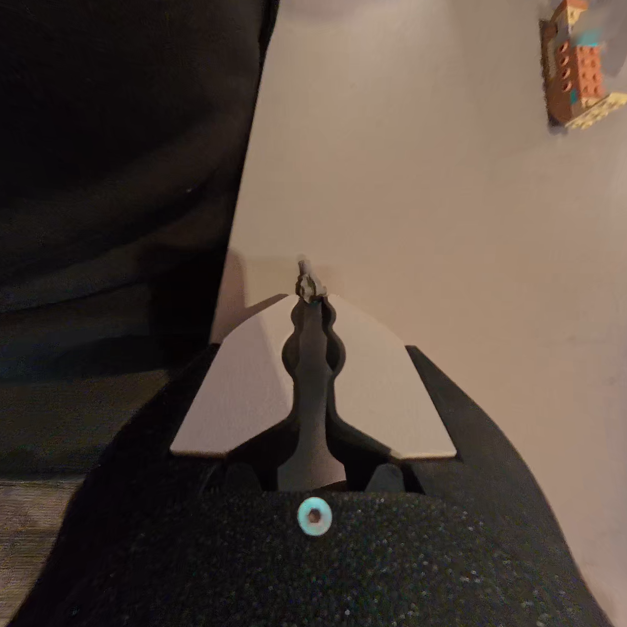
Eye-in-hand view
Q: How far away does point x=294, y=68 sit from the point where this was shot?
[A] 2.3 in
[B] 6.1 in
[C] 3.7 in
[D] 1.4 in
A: [B] 6.1 in
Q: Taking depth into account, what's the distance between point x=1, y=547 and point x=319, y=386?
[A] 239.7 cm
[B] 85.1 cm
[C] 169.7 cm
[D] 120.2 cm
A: [D] 120.2 cm
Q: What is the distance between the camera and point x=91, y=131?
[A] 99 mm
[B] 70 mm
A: [A] 99 mm
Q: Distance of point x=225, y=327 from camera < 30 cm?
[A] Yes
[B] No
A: [A] Yes
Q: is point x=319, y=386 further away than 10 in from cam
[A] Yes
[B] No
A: [B] No
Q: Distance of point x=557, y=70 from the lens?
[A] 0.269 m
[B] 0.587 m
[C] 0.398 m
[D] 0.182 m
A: [D] 0.182 m
